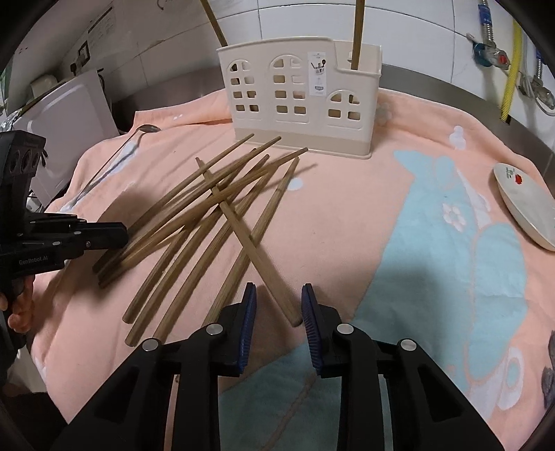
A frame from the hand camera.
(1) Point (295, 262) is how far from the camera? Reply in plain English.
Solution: It's 5.8 in away.
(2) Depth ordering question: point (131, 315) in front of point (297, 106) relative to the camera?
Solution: Yes.
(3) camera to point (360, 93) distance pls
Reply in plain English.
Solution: Approximately 6.8 in.
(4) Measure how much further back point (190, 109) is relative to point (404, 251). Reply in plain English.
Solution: My estimate is 8.5 in.
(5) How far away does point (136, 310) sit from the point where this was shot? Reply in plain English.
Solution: Maybe 5.0 in.
